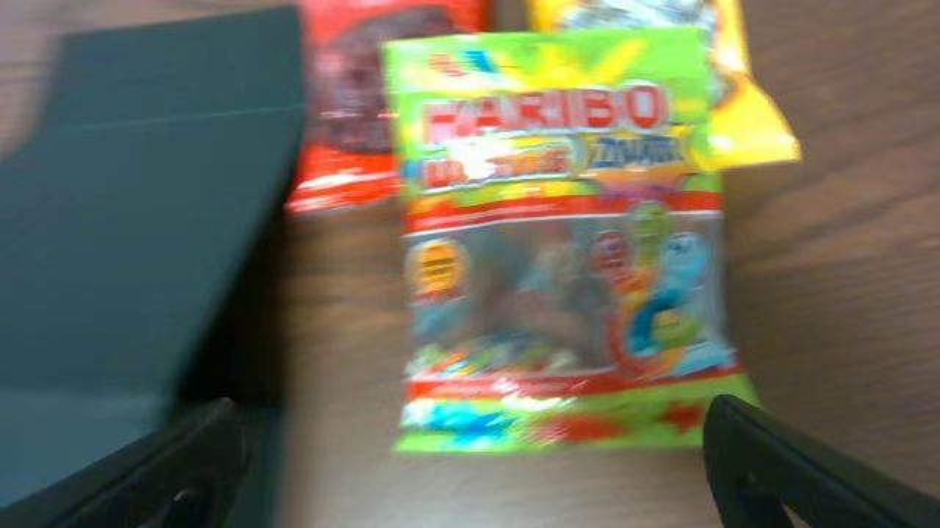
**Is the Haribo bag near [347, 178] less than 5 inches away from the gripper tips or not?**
no

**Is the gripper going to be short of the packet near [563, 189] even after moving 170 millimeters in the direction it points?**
no

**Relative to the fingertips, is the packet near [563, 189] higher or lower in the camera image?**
The packet near [563, 189] is higher in the camera image.

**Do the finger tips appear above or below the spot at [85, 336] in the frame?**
The finger tips appear below the spot at [85, 336] in the frame.

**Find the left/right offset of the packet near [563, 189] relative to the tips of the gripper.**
It comes to 4.2 centimeters right.

